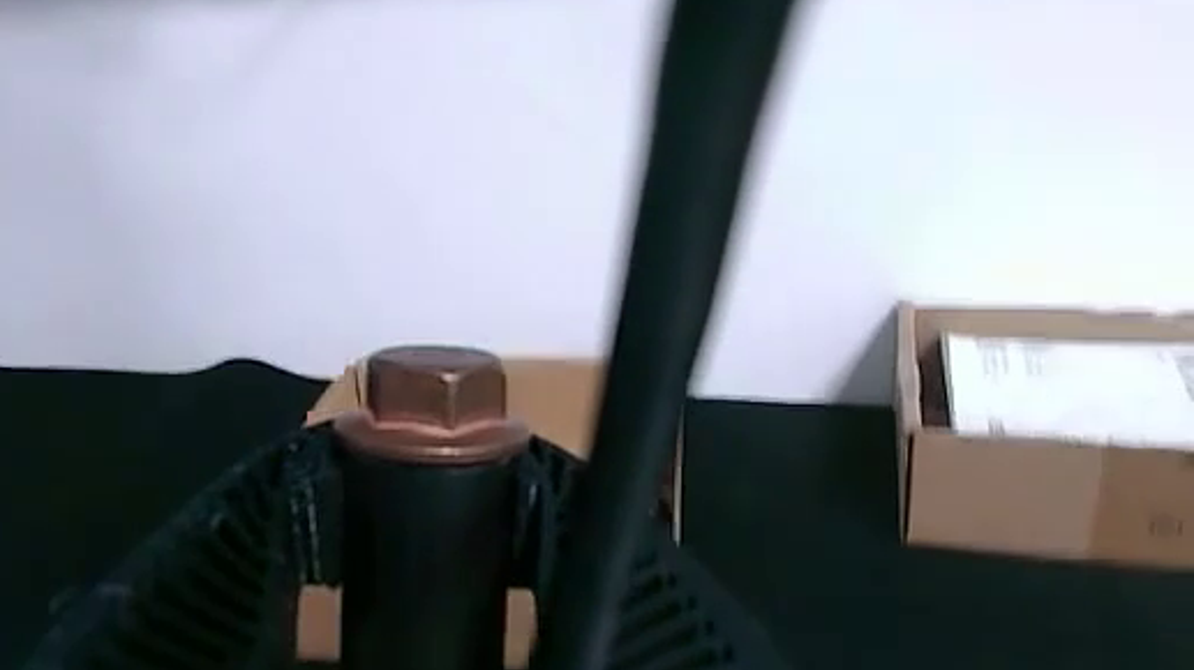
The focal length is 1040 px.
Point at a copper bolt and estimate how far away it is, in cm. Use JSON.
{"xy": [437, 398], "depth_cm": 10.8}
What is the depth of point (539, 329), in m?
0.525
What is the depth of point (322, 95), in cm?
50.2
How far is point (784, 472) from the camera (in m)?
0.451
